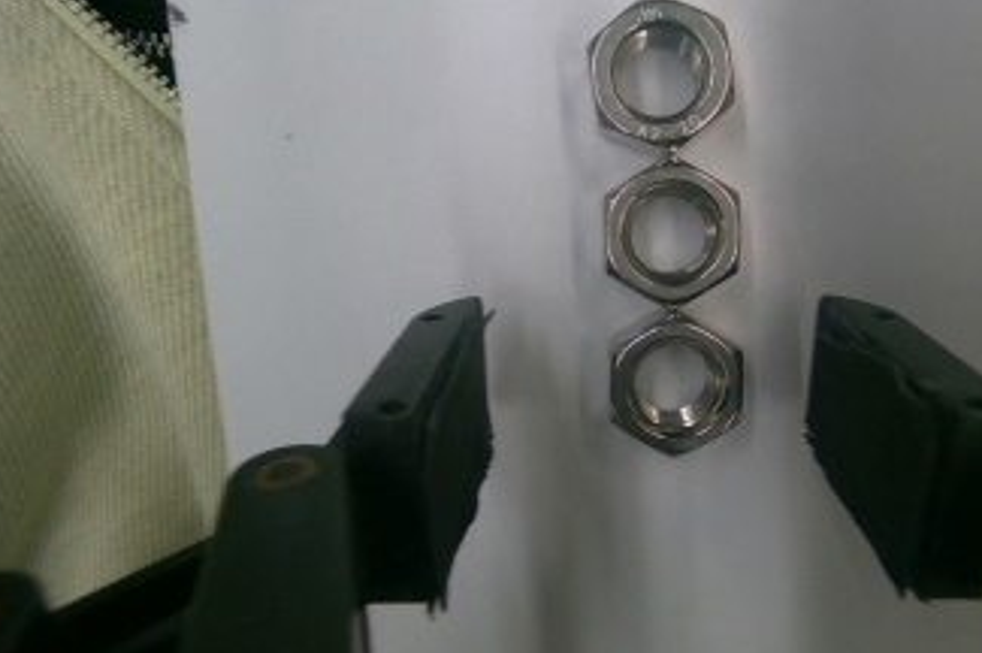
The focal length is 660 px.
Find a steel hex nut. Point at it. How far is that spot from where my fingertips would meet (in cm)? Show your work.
Where the fingertips would meet: pixel (643, 340), depth ~ 11.2 cm
Steel hex nut: pixel (675, 430), depth ~ 11.0 cm
Forward = object depth - fingertip depth = 11.0 - 11.2 = -0.2 cm
Right of the fingertips ~ 0.5 cm
Down from the fingertips ~ 1.5 cm
Straight-line distance = sqrt(forward**2 + right**2 + down**2) = sqrt((-0.2)**2 + 0.5**2 + 1.5**2) = 1.6 cm
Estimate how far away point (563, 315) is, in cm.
11.3
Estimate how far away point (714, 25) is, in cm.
10.1
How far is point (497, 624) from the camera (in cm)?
11.9
